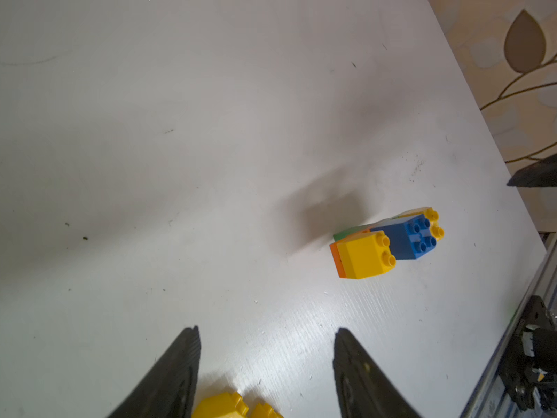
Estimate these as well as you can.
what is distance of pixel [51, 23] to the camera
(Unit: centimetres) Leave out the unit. 20.1
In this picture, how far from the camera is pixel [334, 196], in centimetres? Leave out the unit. 30.5
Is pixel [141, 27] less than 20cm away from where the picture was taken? no
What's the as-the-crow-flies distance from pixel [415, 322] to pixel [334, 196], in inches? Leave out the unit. 7.7
